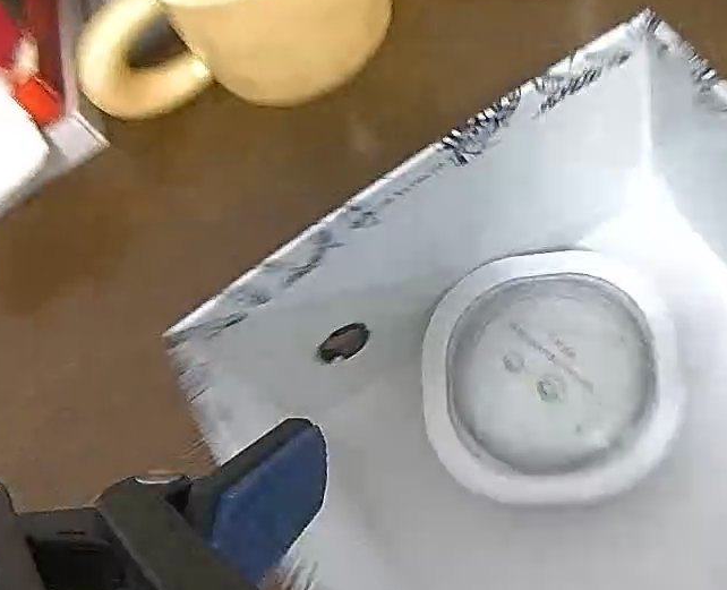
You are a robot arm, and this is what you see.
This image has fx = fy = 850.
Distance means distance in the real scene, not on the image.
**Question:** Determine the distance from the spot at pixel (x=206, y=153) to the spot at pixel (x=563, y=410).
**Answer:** 0.200 meters.

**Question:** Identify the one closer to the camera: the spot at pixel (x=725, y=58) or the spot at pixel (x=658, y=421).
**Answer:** The spot at pixel (x=658, y=421).

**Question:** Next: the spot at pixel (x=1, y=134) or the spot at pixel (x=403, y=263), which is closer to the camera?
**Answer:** The spot at pixel (x=403, y=263).

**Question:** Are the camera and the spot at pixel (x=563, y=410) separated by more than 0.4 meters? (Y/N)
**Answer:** N.

